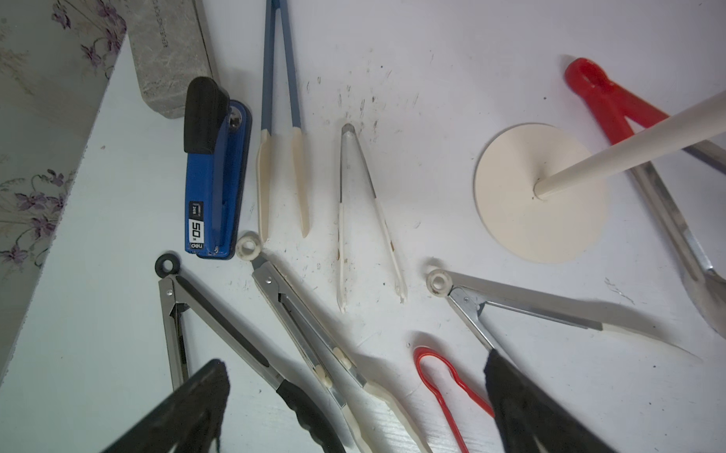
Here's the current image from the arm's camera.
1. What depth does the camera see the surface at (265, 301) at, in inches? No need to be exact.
10
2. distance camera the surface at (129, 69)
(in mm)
277
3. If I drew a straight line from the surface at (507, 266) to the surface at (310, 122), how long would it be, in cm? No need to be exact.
25
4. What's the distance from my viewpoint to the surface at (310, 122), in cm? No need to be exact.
28
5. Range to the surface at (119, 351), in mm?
244
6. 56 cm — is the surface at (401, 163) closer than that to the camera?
Yes
